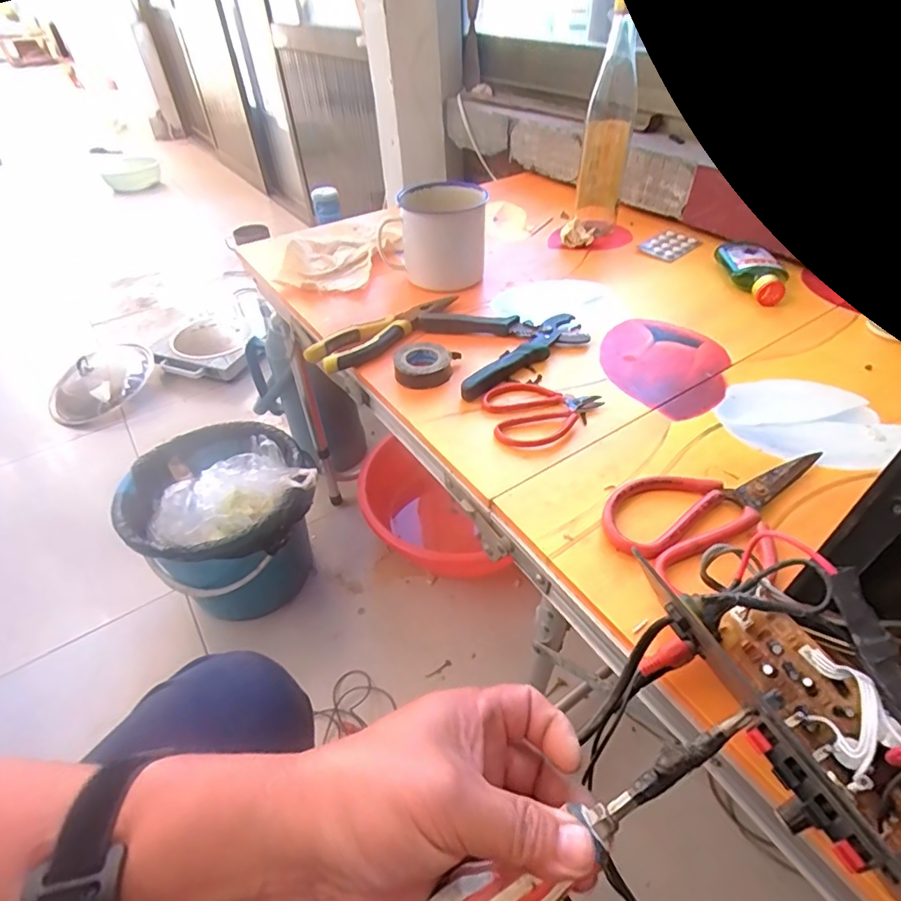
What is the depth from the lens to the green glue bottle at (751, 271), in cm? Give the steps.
Edges: (719, 244), (784, 296)
Actual size across the view ≈ 9.7 cm
Size in the image = √((784 − 719)² + (296 − 244)²) = 83 px
Focal length ≈ 520 px
Distance = focal length × actual size ÷ size in the image = 520 × 9.7 ÷ 83 = 60.8 cm
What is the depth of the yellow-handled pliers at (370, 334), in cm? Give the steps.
Edges: (307, 362), (456, 296)
Actual size across the view ≈ 17.2 cm
Size in the image = √((456 − 307)² + (362 − 296)²) = 163 px
Distance = focal length × actual size ÷ size in the image = 520 × 17.2 ÷ 163 = 54.9 cm
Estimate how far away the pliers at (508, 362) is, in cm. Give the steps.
Edges: (427, 332), (585, 332)
Actual size across the view ≈ 16.3 cm
Size in the image = 585 − 427 = 158 px
Distance = focal length × actual size ÷ size in the image = 520 × 16.3 ÷ 158 = 53.6 cm
